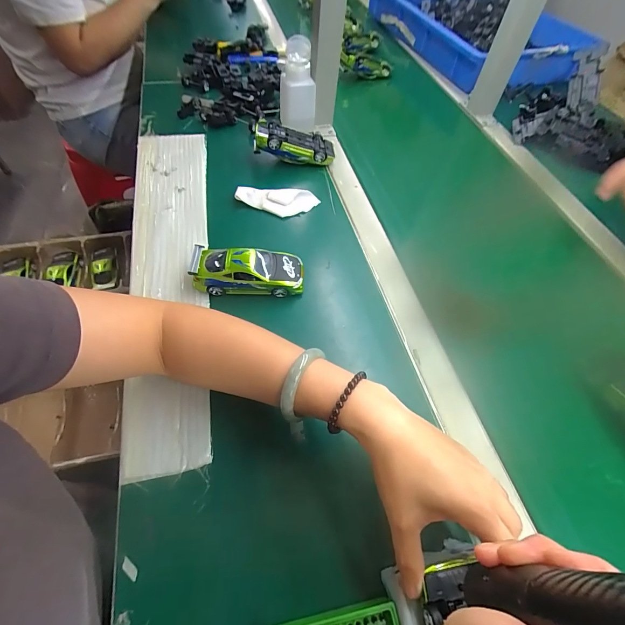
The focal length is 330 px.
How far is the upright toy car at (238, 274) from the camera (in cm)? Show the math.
Opposite edges: (188, 270), (304, 277)
Physical size ≈ 14.0 cm
Size in pixels = sqrt((304 - 188)^2 + (277 - 270)^2) = 116 px
Depth = focal length * physical size / size in pixels = 330 * 14.0 / 116 = 39.8 cm
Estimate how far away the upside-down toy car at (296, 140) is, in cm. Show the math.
Opposite edges: (251, 132), (334, 157)
Physical size ≈ 14.3 cm
Size in pixels = sqrt((334 - 251)^2 + (157 - 132)^2) = 87 px
Depth = focal length * physical size / size in pixels = 330 * 14.3 / 87 = 54.2 cm
